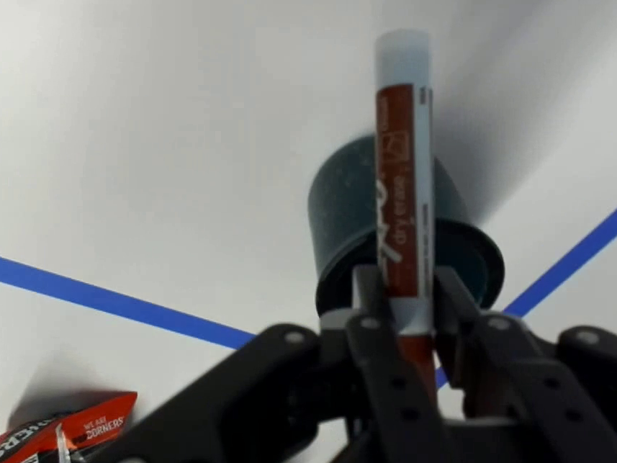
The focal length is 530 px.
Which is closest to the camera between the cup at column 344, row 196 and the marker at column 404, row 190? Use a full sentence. When the cup at column 344, row 196 and the marker at column 404, row 190 are compared by distance to the camera, the closer is the marker.
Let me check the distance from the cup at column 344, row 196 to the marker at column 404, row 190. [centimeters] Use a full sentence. The segment joining the cup at column 344, row 196 and the marker at column 404, row 190 has a length of 15.5 centimeters.
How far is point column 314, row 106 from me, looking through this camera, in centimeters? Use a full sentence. The estimated depth of point column 314, row 106 from the camera is 32.1 centimeters.
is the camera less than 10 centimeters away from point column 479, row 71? No.
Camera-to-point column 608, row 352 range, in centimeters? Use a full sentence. Measured from the camera, point column 608, row 352 is 11.4 centimeters away.
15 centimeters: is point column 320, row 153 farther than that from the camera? Yes.
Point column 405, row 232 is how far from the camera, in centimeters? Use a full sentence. Point column 405, row 232 appears at a camera distance of 15.6 centimeters.
